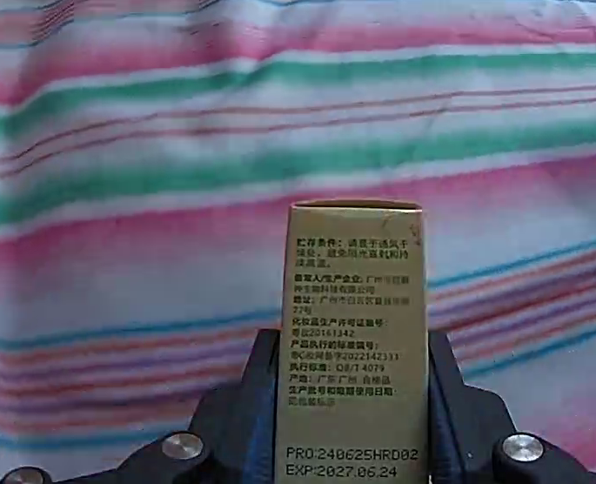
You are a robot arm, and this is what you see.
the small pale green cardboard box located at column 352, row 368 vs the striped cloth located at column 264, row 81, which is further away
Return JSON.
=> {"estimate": "striped cloth"}
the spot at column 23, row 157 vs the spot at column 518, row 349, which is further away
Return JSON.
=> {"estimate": "spot at column 23, row 157"}
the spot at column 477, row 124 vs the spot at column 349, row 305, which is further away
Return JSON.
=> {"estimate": "spot at column 477, row 124"}
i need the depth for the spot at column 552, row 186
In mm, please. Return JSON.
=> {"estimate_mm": 180}
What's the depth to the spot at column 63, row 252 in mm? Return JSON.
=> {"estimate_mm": 157}
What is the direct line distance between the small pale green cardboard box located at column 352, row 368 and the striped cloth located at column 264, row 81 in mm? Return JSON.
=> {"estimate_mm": 133}
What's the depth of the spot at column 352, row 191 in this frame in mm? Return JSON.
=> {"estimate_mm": 174}
